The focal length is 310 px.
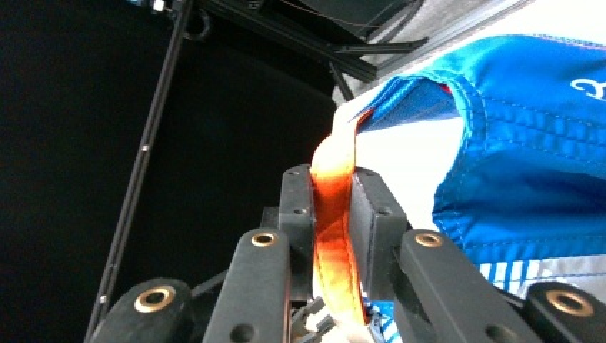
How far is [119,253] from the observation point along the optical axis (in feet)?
3.426

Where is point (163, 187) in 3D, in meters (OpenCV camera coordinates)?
(-0.517, 0.063, 1.154)

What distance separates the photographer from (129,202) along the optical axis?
108.1 cm

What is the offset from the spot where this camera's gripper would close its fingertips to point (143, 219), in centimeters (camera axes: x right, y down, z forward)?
(-57.6, 16.6, 99.2)

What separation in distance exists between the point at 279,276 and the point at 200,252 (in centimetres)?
122.9

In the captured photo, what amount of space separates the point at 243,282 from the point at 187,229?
1.213m

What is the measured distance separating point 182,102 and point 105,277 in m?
0.686

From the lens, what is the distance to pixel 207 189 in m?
1.241

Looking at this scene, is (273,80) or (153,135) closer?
(153,135)

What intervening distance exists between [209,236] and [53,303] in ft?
1.665

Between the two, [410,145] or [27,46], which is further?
[27,46]

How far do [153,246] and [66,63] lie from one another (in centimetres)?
70.3

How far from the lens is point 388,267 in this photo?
8.3 cm

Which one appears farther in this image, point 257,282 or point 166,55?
point 166,55

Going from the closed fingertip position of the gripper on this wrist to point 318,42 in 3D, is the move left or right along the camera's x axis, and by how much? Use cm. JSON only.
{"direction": "right", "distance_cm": 6.8}

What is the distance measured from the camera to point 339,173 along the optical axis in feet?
0.389

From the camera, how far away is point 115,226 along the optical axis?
1.062 metres

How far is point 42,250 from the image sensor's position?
0.962 meters

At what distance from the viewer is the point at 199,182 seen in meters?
1.226

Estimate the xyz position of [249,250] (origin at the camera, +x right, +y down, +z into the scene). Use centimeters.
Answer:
(-1.2, 1.8, 7.0)

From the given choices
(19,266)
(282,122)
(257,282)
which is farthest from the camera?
(282,122)

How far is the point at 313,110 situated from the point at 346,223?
1502mm

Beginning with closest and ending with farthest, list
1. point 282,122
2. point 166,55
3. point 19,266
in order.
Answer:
point 19,266, point 166,55, point 282,122

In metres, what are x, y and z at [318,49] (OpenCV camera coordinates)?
(0.077, -0.605, 1.539)

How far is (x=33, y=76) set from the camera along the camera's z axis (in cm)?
101.6

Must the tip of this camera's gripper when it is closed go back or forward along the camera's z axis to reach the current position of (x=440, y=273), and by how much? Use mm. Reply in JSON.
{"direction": "back", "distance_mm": 51}

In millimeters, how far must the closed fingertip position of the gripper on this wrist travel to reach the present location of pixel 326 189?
7
